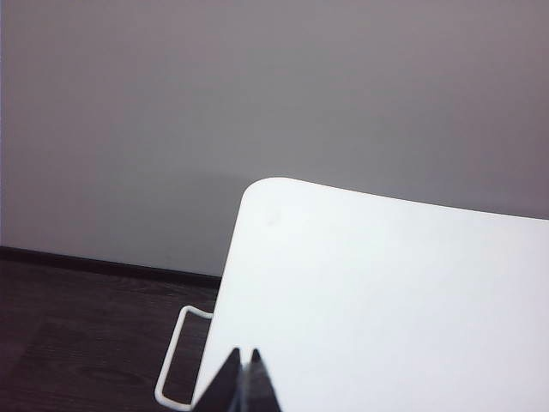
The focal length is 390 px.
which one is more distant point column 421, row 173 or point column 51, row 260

point column 51, row 260

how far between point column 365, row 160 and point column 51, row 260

about 1064mm

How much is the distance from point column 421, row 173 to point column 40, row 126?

about 854mm

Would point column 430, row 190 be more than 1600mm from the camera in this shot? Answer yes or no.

no

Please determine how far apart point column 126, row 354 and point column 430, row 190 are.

about 933mm

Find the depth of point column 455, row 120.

about 746mm

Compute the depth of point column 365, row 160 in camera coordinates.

about 833mm

